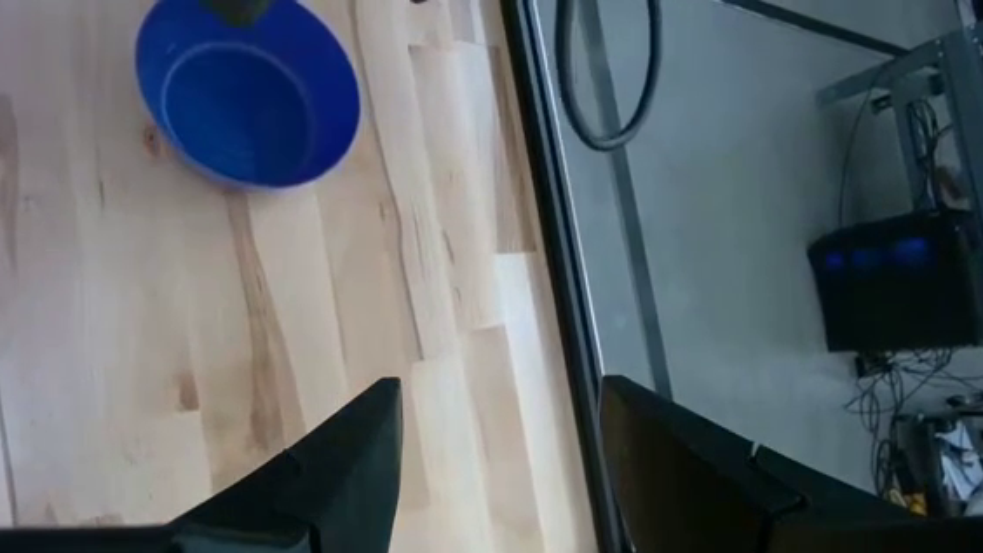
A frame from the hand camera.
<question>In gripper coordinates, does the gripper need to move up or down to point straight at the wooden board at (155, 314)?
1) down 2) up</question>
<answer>1</answer>
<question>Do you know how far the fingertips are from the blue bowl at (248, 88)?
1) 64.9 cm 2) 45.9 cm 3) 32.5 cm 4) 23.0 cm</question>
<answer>3</answer>
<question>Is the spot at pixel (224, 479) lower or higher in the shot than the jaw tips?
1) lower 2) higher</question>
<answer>1</answer>
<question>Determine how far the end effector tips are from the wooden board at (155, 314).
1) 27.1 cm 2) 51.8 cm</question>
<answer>1</answer>
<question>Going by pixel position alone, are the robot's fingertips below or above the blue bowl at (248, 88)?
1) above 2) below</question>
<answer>2</answer>
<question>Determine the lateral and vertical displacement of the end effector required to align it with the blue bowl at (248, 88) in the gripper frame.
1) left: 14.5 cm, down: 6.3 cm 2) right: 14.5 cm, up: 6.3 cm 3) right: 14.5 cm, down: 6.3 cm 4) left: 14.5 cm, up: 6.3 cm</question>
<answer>4</answer>
